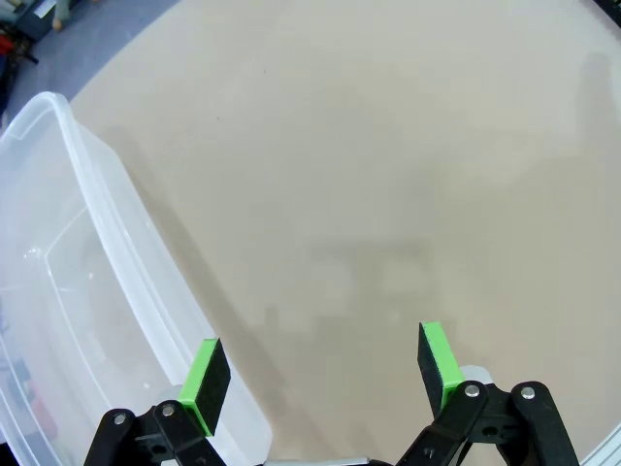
Which of these is closer to the viewer: the spot at column 166, row 122 or the spot at column 515, row 158?
(A) the spot at column 166, row 122
(B) the spot at column 515, row 158
B
camera to the spot at column 8, row 247 distance pls
(A) 0.069 m
(B) 0.139 m
(C) 0.283 m
(D) 0.574 m
C
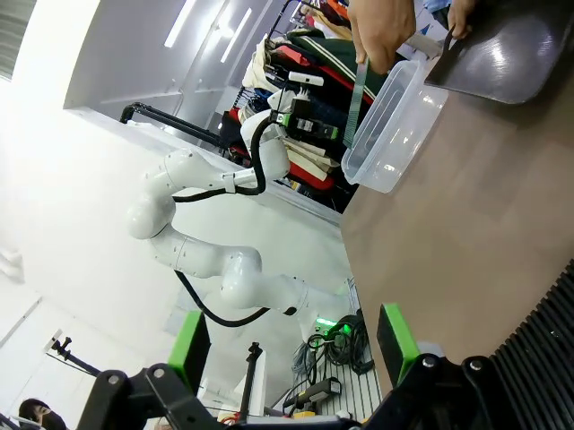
Which of these is closer to the viewer: the spot at column 278, row 73 or the spot at column 276, row 183?
(A) the spot at column 278, row 73
(B) the spot at column 276, row 183
A
camera to the spot at column 144, row 136 distance pls
(A) 0.595 m
(B) 1.991 m
(C) 1.088 m
(D) 0.325 m
B
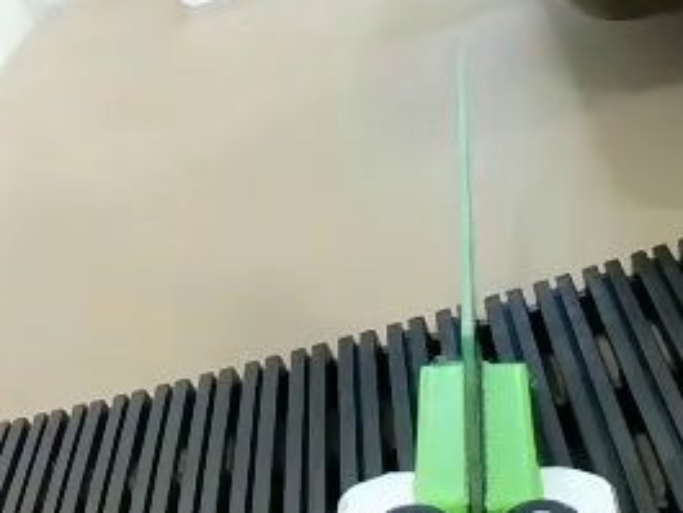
Which of these is closer to the viewer: the spot at column 246, row 34 or the spot at column 282, row 406?
(A) the spot at column 282, row 406
(B) the spot at column 246, row 34
A
camera to the spot at column 295, row 359 distance pls
(A) 0.140 m
(B) 0.649 m
(C) 1.399 m
(D) 0.301 m
D
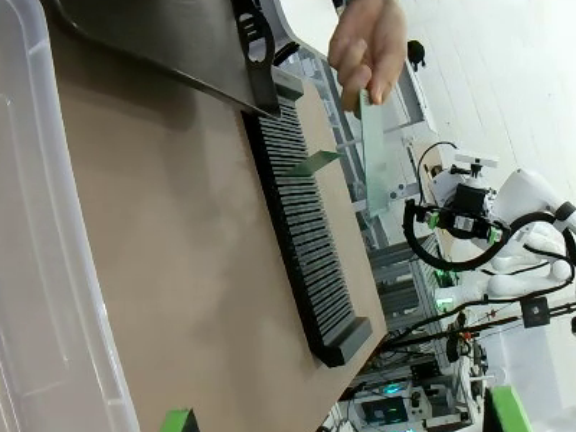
Which of these is closer to the viewer: the spot at column 556, row 124 or the spot at column 146, row 316?
(A) the spot at column 556, row 124
(B) the spot at column 146, row 316
B
camera to the spot at column 464, row 72 distance pls
(A) 2.329 m
(B) 4.070 m
(C) 1.333 m
B
